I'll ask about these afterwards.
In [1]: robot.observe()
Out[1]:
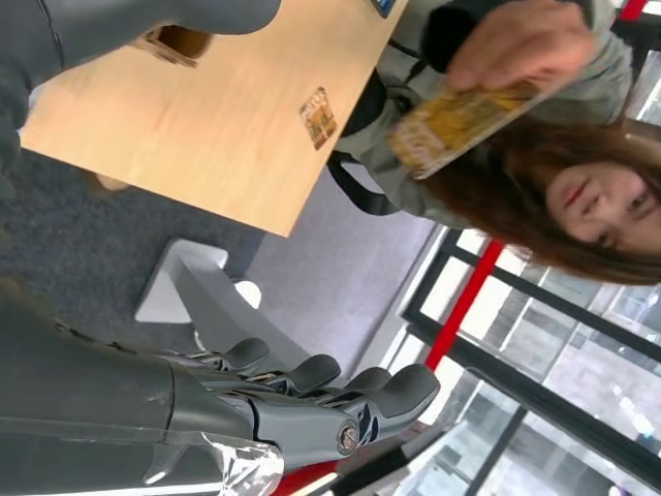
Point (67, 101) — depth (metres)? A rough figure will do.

Around 0.42 m.

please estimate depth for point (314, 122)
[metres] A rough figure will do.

Around 0.72 m.

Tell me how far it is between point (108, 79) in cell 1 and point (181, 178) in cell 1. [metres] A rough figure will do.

Around 0.15 m.

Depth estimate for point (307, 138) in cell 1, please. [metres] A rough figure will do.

Around 0.73 m.

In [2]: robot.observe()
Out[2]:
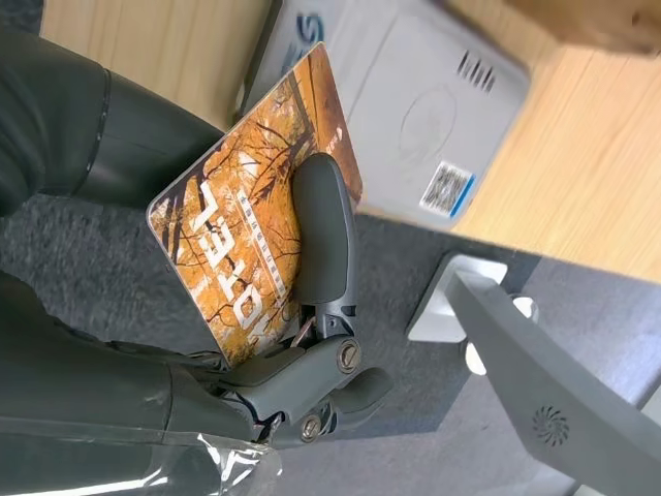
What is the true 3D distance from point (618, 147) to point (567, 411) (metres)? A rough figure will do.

Around 1.18 m.

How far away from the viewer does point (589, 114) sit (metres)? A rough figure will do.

Around 0.31 m.

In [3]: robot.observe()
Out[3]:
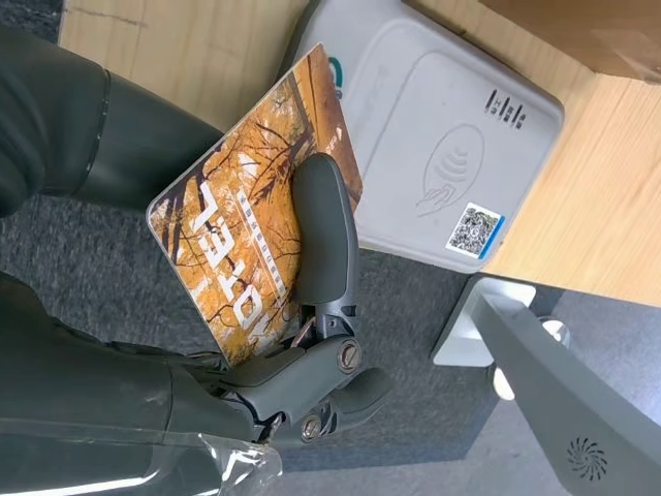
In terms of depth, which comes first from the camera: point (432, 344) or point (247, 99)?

Point (247, 99).

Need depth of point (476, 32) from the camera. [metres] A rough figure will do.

Around 0.22 m.

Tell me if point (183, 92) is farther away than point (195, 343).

No.

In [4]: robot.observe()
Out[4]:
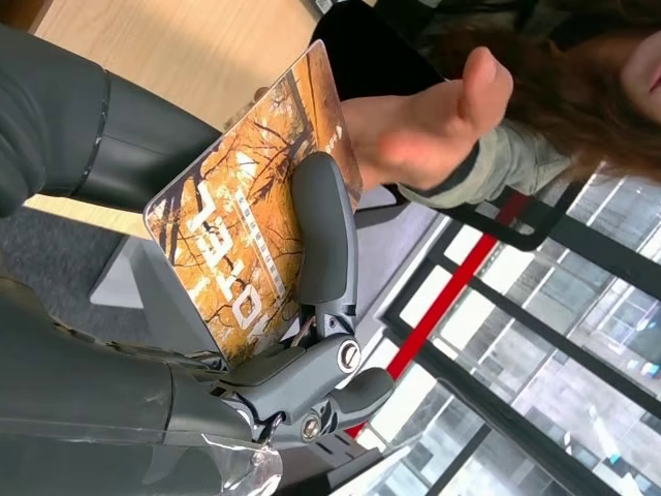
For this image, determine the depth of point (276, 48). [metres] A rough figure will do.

Around 0.62 m.

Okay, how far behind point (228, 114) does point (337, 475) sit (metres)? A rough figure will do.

Around 0.56 m.

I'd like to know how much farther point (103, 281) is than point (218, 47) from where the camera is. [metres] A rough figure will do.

Around 1.23 m.

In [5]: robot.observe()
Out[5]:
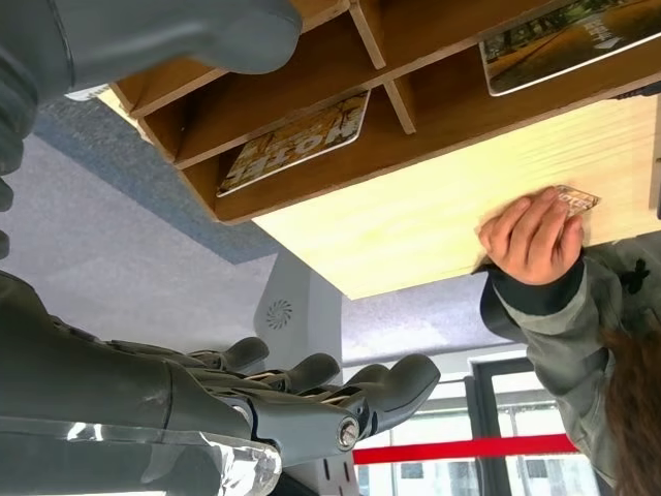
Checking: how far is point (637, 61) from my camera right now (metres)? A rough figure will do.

Around 0.15 m.

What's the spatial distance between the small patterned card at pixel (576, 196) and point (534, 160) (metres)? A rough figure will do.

Around 0.08 m.

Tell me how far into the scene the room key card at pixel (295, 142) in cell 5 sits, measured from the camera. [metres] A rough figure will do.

Around 0.18 m.

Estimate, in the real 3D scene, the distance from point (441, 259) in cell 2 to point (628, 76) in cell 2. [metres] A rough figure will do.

Around 1.45 m.

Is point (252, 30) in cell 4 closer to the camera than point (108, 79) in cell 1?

No.

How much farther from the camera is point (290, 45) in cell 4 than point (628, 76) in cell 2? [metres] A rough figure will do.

0.32 m.

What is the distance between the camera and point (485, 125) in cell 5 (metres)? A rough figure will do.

Around 0.18 m.

